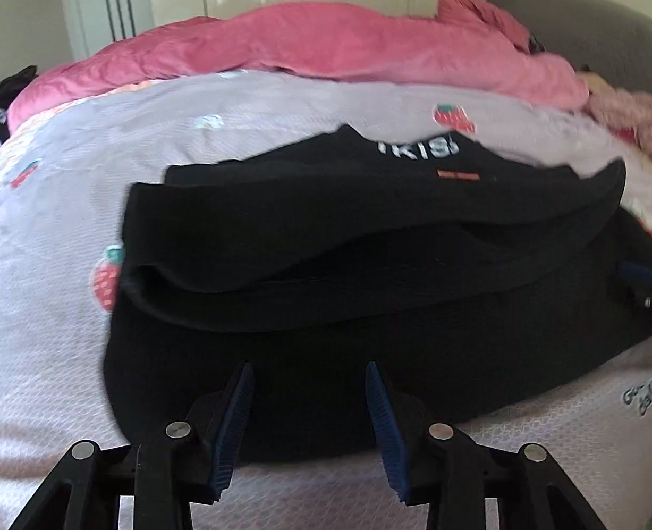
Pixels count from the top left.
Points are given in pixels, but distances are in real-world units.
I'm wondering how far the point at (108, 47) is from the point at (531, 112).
Just about 144.4 cm.
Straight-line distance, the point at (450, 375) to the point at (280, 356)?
approx 7.9 cm
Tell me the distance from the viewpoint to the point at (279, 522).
I'd say 9.9 cm.
